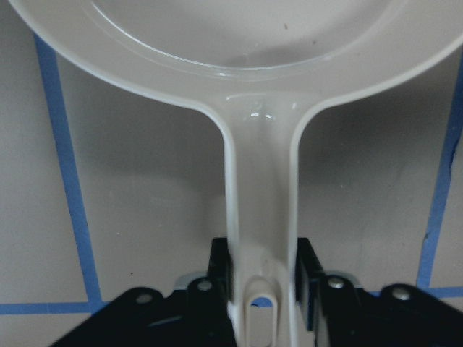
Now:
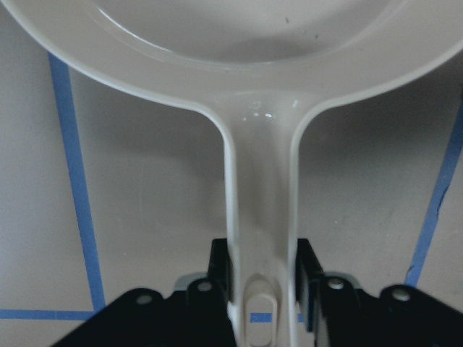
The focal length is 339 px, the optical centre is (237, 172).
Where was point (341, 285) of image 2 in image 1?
on the gripper
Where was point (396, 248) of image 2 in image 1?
[409, 213]
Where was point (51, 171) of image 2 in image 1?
[40, 145]
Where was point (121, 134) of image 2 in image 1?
[110, 99]
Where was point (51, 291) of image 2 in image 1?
[45, 281]
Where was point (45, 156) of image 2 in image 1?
[33, 128]
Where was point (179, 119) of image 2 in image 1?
hidden
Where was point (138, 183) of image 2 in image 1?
[131, 153]
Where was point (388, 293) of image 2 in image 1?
on the gripper
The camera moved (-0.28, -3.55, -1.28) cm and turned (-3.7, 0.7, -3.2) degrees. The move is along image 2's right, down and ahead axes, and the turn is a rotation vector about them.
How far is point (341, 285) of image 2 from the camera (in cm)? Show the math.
Same point in image 1: it moves with the camera, so can't triangulate
Depth ≈ 10.8 cm
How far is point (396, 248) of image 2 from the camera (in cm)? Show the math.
Same point in image 1: (409, 213)
Lens distortion: small
Without the rotation = (409, 213) rotated by (3.7, -0.7, 3.2) degrees = (401, 200)
Parallax in y = 200 - 248 = -48 px
Pixels from centre = 200 - 172 = 28 px
Depth = (focal length · move down - pixels from centre · move ahead) / parallax = (339 · (-3.55) - 28 · (-1.28)) / (-48) = (-1203.45 - (-35.84)) / (-48) = -1167.61 / (-48) = 24.3 cm
